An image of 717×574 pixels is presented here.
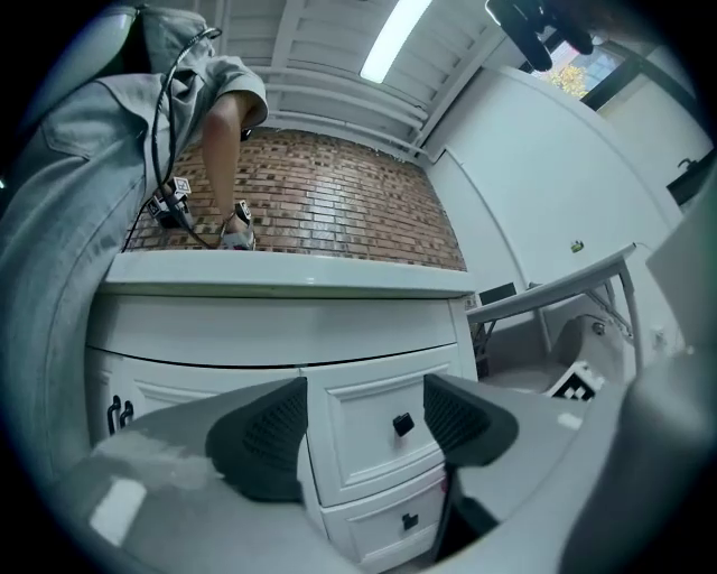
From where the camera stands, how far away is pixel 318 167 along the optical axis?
1.021 metres

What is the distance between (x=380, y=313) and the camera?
277mm

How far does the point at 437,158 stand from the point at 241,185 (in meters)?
1.802

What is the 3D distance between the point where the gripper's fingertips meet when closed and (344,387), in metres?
0.140

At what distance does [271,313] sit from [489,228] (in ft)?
4.681

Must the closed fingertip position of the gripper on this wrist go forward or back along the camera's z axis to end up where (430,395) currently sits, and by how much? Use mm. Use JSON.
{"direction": "back", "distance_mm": 32}

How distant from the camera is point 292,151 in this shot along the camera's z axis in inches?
39.51

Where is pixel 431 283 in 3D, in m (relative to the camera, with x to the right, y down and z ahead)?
(0.129, -0.009, 0.294)

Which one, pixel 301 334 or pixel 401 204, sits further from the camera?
pixel 401 204

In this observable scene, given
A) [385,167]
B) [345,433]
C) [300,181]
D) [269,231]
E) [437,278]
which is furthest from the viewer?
[385,167]

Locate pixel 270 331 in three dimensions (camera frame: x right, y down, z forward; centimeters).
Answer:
(-12.3, 5.9, 21.0)

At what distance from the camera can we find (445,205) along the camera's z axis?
4.553ft

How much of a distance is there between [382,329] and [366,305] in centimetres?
4.6

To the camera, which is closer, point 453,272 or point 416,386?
point 416,386

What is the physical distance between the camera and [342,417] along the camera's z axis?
0.203 m

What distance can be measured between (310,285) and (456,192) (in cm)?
163.5

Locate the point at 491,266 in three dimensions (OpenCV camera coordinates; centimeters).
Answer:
(92.7, -15.5, 102.6)

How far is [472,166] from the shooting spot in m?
1.110

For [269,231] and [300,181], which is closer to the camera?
[269,231]

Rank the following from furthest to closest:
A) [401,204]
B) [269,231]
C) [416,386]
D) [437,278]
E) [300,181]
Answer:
[401,204]
[300,181]
[269,231]
[437,278]
[416,386]

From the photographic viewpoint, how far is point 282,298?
0.756 feet

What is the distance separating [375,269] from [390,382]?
17.8cm

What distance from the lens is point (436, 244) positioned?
1.144 meters

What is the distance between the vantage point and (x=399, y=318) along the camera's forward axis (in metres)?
0.286

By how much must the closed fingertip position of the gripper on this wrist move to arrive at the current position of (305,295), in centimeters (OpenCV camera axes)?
(-8.7, -4.3, 12.4)

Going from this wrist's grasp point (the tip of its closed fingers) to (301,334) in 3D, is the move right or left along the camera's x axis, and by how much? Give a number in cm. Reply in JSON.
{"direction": "left", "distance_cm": 9.0}

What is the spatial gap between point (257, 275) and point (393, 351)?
9.06 inches
